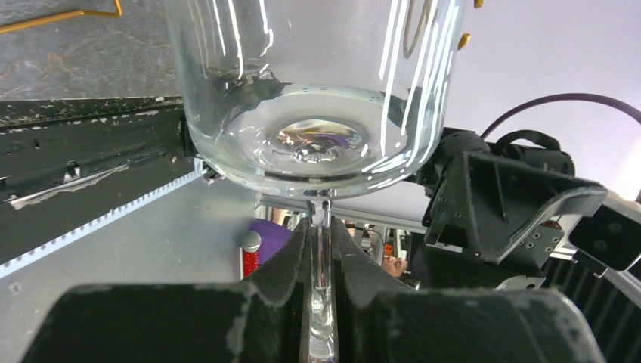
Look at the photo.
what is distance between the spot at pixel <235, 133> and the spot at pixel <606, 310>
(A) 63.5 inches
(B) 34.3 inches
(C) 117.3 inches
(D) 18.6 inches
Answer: (C) 117.3 inches
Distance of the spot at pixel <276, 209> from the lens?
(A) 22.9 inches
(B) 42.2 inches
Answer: (B) 42.2 inches
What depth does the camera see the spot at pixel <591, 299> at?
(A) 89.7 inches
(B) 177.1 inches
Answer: (A) 89.7 inches
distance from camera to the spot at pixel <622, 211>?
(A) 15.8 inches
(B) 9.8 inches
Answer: (B) 9.8 inches
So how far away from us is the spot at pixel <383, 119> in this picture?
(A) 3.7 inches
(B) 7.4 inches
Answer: (A) 3.7 inches
